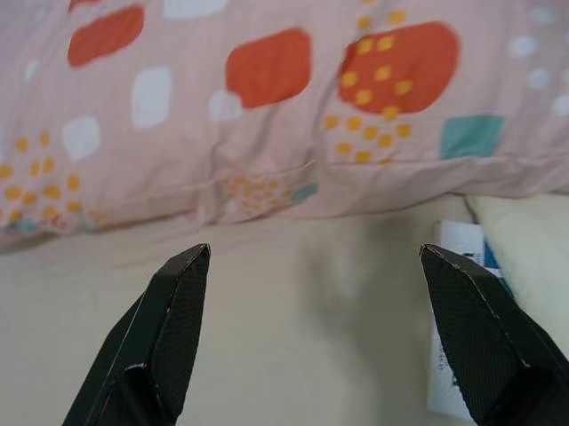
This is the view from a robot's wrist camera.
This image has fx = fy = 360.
(1) please estimate depth for the spot at x=480, y=412
I need it in cm. Answer in JSON.
Solution: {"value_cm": 7.6}
(2) Estimate the distance from the camera to the spot at x=409, y=169. I need it in cm. Answer in JSON.
Solution: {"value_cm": 24.4}
(3) Estimate how far the spot at x=480, y=412 lies from the spot at x=409, y=169 in the physical scene. I need it in cm. Answer in JSON.
Solution: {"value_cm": 18.7}
(4) From where this photo was taken, how far away is the spot at x=510, y=50 (cm)? Answer in JSON.
Solution: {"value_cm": 21.5}
(5) Give me the depth of the spot at x=196, y=296. I need it in cm. Answer in JSON.
Solution: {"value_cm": 9.5}
